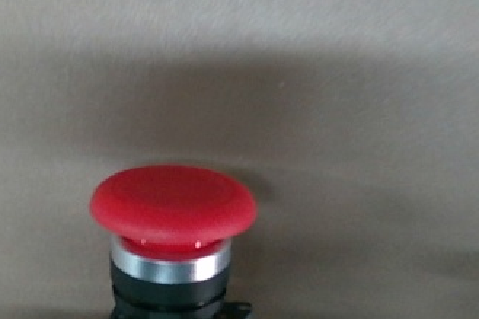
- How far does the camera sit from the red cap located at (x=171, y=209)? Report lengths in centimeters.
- It's about 13 cm away.
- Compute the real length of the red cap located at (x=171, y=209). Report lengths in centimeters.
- About 4 cm.
